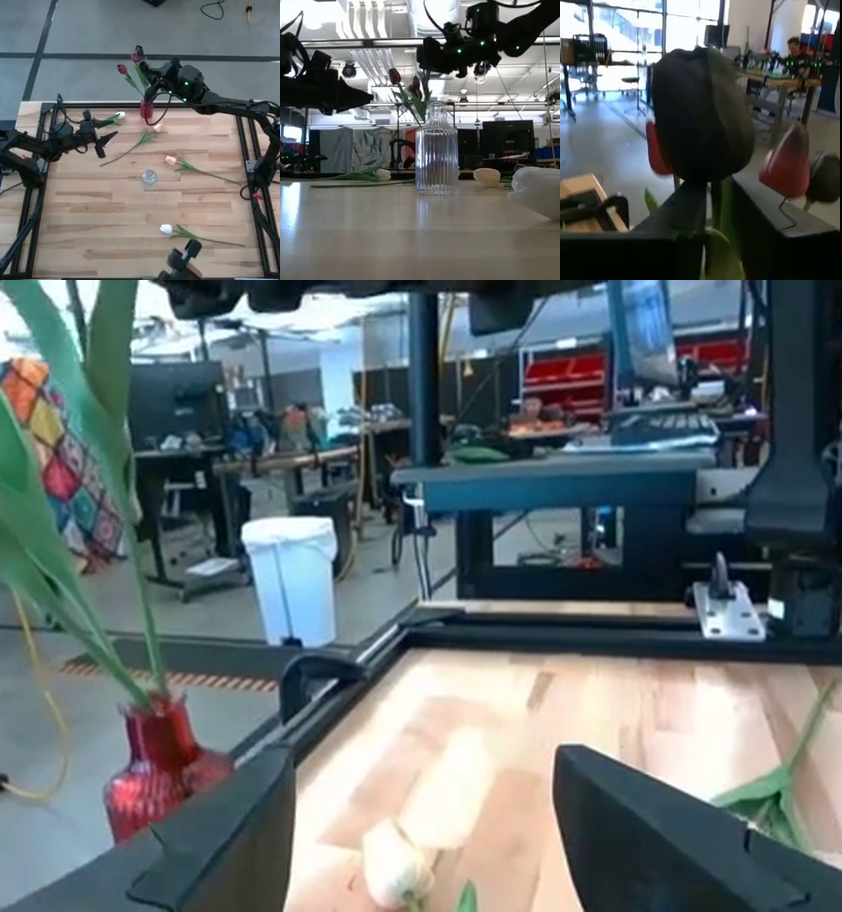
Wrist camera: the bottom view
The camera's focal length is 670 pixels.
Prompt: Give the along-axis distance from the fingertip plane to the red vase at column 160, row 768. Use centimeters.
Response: Around 15.8 cm.

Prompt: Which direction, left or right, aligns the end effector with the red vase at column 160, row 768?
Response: Left.

